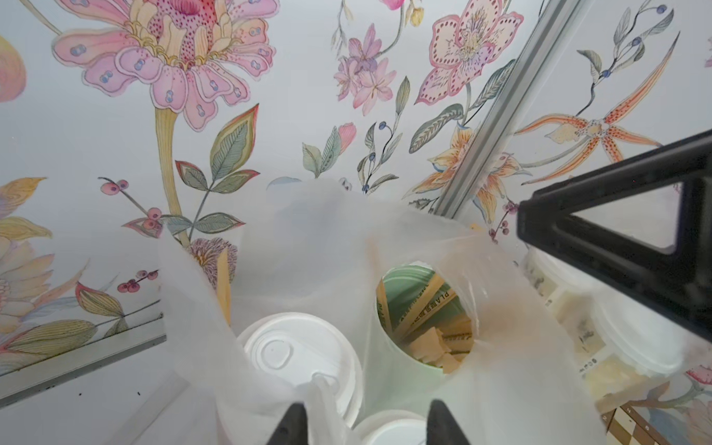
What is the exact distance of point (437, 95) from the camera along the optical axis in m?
0.476

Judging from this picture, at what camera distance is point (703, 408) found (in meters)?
0.462

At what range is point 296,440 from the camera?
0.266ft

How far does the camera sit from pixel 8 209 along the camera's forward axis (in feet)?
0.871

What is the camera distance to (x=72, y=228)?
30.2 centimetres

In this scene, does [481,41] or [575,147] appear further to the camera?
[575,147]

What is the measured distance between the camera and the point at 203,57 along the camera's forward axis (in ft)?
0.915

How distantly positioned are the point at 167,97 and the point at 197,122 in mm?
31

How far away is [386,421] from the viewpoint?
5.35 inches

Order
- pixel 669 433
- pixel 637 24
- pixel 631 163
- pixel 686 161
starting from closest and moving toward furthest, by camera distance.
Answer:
pixel 686 161, pixel 631 163, pixel 637 24, pixel 669 433

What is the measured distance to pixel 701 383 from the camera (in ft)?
1.502

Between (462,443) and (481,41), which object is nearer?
(462,443)

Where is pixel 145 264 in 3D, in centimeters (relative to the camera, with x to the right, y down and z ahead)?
(-21.6, 4.0, 36.8)

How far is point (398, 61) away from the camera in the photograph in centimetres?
39.5

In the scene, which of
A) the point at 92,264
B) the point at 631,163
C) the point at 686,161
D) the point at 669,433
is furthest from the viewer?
the point at 669,433

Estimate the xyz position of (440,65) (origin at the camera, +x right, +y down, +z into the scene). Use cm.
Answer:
(10.7, -18.6, 44.0)

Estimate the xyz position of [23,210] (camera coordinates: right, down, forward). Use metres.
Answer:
(-0.250, -0.009, 0.273)

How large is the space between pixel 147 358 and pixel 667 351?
51.7 cm

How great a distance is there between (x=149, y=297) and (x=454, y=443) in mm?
404

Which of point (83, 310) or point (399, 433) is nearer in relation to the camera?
point (399, 433)

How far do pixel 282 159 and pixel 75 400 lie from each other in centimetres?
28.3

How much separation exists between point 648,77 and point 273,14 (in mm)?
474

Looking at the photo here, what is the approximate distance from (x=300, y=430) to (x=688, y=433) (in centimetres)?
67.2
